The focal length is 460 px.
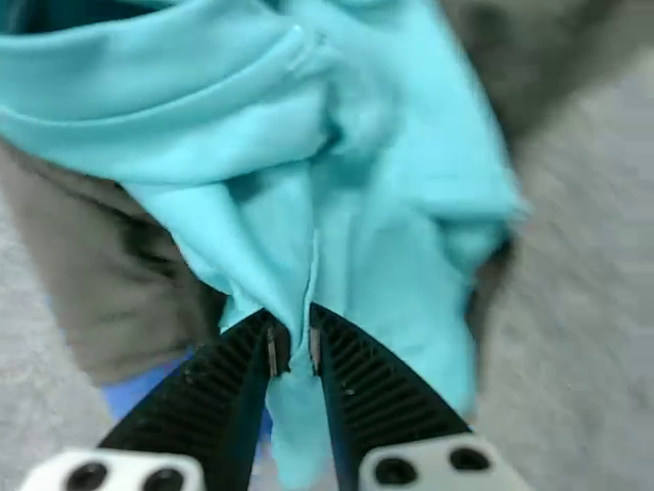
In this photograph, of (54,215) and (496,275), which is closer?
(54,215)

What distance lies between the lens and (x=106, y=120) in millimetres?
130

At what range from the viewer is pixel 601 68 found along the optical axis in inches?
8.18

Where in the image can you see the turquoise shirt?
(337, 153)

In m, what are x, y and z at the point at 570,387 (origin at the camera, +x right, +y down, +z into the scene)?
(0.120, 0.069, 0.219)

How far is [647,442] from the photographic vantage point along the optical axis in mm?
222

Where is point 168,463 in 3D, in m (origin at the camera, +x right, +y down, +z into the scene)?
(-0.023, 0.035, 0.073)

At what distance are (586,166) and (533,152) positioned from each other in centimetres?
2.3

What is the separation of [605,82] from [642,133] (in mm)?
28

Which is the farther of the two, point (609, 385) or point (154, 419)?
point (609, 385)

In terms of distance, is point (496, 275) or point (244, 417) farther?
point (496, 275)

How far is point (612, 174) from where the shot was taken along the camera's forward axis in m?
0.209

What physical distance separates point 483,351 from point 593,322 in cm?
5.1

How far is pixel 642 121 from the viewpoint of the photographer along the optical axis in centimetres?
20.8

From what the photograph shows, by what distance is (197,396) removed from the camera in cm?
9.3

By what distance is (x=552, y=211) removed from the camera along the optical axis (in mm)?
211

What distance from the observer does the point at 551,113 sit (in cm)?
21.1

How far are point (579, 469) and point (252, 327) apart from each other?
0.648 feet
